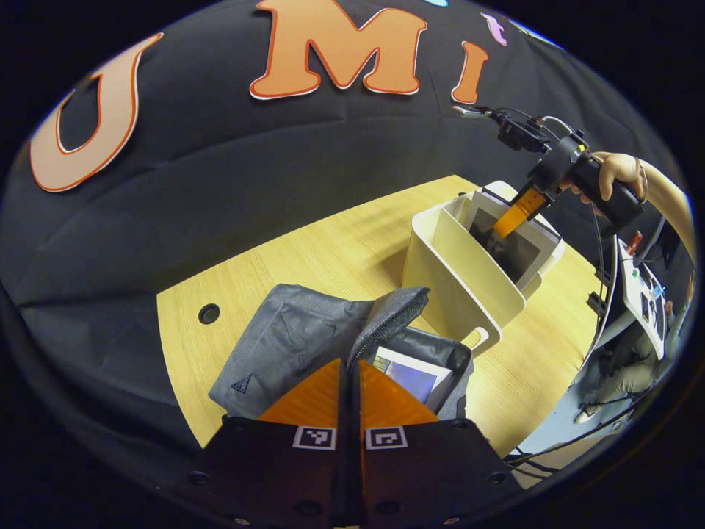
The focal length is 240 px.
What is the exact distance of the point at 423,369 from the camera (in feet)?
1.003

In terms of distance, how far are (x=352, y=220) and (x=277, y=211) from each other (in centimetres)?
22.6

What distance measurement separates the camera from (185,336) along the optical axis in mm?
398

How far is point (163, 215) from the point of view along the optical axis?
1.091 ft

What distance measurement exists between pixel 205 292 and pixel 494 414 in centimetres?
68.6

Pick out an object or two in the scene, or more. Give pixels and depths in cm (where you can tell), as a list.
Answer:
- cream bookshelf (455, 272)
- blue-covered book (411, 377)
- grey schoolbag (289, 344): 36.8 cm
- portrait-covered book (521, 254): 31.8 cm

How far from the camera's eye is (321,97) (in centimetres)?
33.3

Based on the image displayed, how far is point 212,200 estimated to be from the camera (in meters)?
0.390

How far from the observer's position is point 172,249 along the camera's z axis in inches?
16.01

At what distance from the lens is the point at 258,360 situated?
0.345 meters

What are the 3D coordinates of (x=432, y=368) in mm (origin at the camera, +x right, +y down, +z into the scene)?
(122, 175, 306)

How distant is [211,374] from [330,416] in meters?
0.409

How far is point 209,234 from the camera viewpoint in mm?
448

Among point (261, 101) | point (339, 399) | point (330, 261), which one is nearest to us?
point (339, 399)

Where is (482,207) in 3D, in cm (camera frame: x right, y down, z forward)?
(22.2, -11.2, 34.8)

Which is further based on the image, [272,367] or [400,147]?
[400,147]

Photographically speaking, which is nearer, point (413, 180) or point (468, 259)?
point (468, 259)

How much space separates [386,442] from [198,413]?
447mm
